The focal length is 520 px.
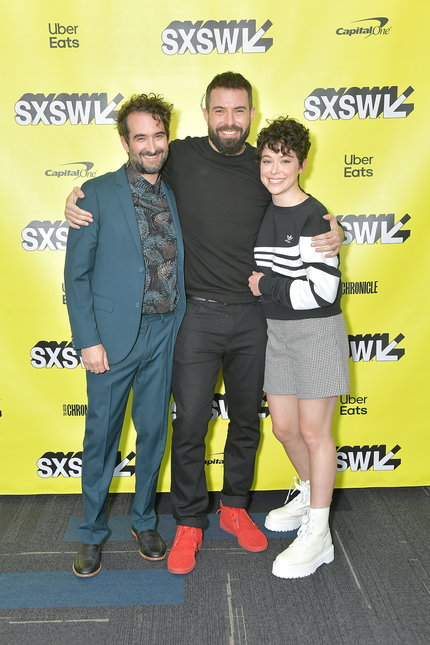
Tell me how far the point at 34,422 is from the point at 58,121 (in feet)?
4.94

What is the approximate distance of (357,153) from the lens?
2.50 m

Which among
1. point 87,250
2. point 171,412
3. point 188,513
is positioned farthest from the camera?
point 171,412

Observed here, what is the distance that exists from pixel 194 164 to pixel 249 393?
3.28 feet

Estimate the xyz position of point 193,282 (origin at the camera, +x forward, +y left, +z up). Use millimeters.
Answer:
(2164, 90, 167)

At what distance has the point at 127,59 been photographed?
238 cm

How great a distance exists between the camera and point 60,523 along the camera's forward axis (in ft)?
8.22

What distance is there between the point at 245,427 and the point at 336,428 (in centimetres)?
69

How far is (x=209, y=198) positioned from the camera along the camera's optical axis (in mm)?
2078

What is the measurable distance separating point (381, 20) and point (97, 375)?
2036 millimetres

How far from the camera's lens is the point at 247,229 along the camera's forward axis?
212cm

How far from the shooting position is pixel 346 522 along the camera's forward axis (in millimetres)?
2494

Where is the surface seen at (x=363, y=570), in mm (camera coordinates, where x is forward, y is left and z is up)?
(2133, -610, -1024)

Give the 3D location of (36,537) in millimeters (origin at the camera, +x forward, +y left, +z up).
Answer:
(2395, 827, -994)

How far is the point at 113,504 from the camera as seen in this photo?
269 cm

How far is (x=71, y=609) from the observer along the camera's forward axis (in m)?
1.93

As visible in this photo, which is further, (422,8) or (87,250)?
(422,8)

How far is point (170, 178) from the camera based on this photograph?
215 centimetres

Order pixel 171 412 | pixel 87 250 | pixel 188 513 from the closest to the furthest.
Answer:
pixel 87 250, pixel 188 513, pixel 171 412

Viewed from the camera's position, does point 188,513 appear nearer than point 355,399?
Yes

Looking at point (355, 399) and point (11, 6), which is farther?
point (355, 399)

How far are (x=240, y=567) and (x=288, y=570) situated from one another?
0.21 m

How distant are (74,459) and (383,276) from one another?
6.15ft
